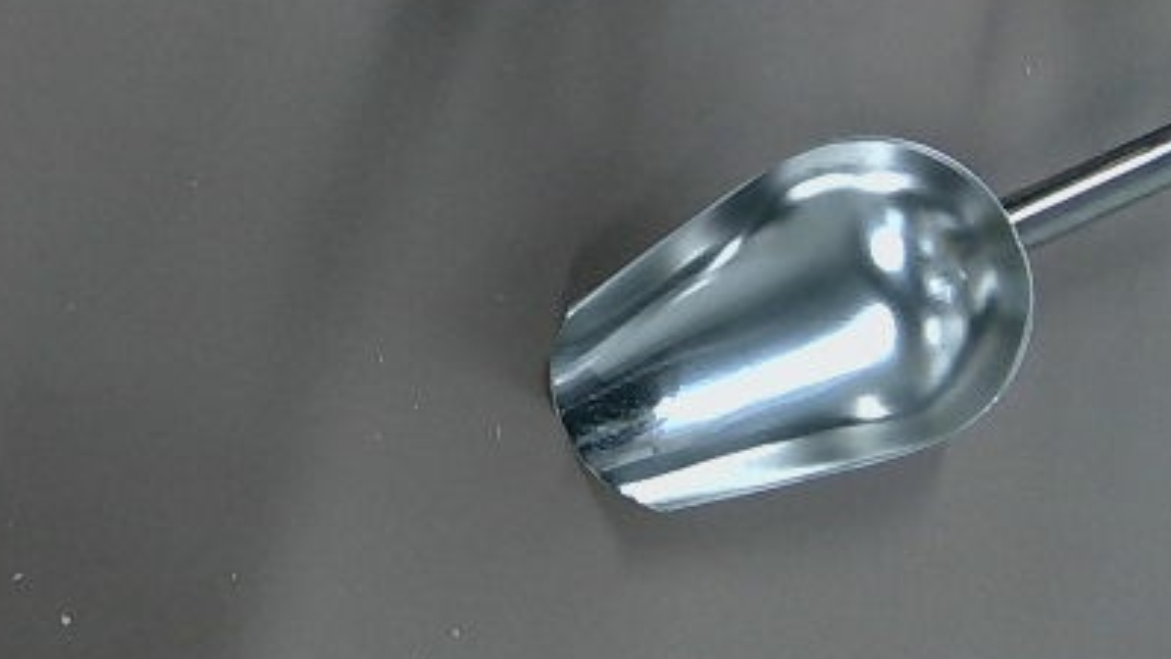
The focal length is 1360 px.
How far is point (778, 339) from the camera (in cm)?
42.1
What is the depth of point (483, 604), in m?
0.418
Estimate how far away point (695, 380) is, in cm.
41.9
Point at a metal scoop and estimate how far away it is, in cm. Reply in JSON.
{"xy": [828, 322], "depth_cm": 42.2}
